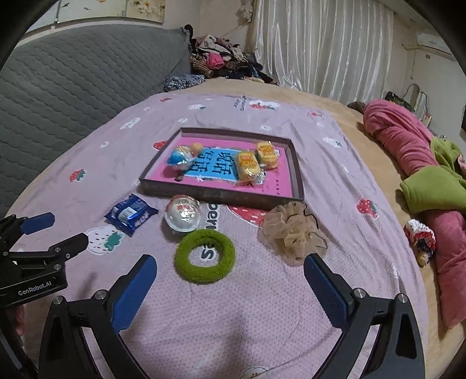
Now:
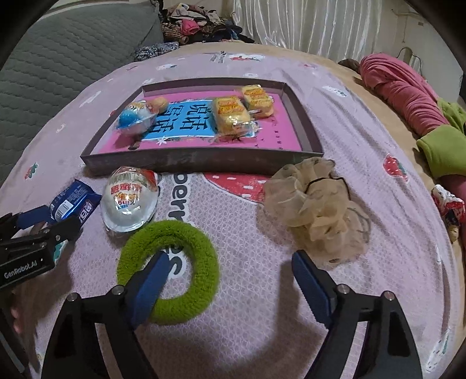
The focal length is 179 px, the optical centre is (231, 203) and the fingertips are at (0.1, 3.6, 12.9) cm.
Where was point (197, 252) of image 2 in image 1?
[225, 245]
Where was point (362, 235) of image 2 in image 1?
[320, 249]
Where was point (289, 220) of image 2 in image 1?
[274, 235]
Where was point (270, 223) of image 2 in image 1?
[265, 237]
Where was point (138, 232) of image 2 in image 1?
[191, 233]
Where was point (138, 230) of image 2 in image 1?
[191, 232]
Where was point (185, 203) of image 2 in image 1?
[216, 221]
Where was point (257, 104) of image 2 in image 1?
[266, 160]
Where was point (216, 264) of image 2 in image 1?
[234, 254]
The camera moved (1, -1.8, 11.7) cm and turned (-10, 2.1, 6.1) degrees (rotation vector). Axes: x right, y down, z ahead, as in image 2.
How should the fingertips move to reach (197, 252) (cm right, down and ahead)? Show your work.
In image 1: (225, 245)
Lens distortion: small
Corrected for the turn = (225, 245) rotated by (10, -2.1, -6.1) degrees = (221, 214)
Parallax in y = 214 - 252 = -38 px
Pixels from centre = 214 - 203 = 11 px
Depth = (focal length × move down - pixels from centre × move ahead) / parallax = (179 × (-1.8) - 11 × 11.7) / (-38) = (-322.2 - 128.7) / (-38) = -450.9 / (-38) = 11.9 cm
Right of the camera = (x - centre x) × depth / focal length = (197 - 231) × 11.9 / 179 = -2.3 cm
Down from the camera = (y - centre y) × depth / focal length = (252 - 203) × 11.9 / 179 = 3.3 cm
Offset = (right, down, depth) - fingertips = (-2.3, 3.3, 11.9) - (0.1, 3.6, 12.9) = (-2.4, -0.3, -1.0) cm
Would closing now pinch that exact spot? maybe
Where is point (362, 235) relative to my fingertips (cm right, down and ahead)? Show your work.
In image 1: (320, 249)
Lens distortion: too large to triangulate
Estimated depth ≈ 11.5 cm
Right of the camera ≈ 10.6 cm
Down from the camera ≈ 2.6 cm
Offset = (right, down, depth) - fingertips = (10.6, 2.6, 11.5) - (0.1, 3.6, 12.9) = (10.5, -1.0, -1.4) cm
Would closing now pinch that exact spot? no
